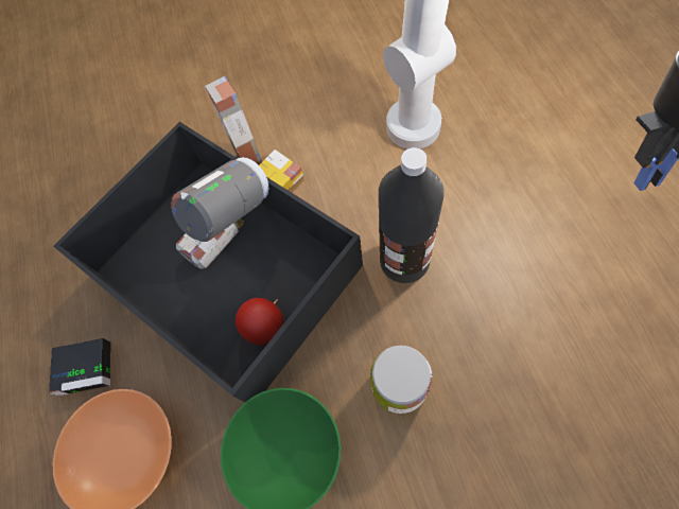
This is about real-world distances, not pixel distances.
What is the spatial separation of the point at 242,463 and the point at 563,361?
0.522m

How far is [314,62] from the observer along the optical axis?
108.9 cm

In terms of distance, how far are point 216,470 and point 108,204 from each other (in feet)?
1.554

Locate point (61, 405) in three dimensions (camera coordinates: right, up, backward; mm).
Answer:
(-462, -251, -831)

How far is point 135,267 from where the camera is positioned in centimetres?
92.0

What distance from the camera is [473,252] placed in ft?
2.886

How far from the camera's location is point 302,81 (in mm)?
1070

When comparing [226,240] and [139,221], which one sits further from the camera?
[139,221]

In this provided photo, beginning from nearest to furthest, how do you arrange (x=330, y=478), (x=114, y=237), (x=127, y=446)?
(x=330, y=478) < (x=127, y=446) < (x=114, y=237)

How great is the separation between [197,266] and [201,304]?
2.65 inches

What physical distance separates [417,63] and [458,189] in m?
0.254

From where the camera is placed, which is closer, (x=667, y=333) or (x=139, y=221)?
(x=667, y=333)

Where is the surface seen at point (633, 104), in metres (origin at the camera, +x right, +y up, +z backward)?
(0.573, 0.292, -0.977)

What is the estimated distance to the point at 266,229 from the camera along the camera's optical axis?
3.048 feet

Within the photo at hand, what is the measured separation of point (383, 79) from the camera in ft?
3.458

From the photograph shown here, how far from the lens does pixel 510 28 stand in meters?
1.081

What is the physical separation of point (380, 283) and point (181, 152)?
1.453 feet

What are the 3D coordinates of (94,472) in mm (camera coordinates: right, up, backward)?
(-380, -339, -779)

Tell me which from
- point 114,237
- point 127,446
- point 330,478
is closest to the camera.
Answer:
point 330,478

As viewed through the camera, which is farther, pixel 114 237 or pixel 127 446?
pixel 114 237

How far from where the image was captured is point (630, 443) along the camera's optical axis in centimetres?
73.8

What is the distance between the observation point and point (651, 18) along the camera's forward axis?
1.060 m

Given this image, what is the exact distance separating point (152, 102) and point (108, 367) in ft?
1.870
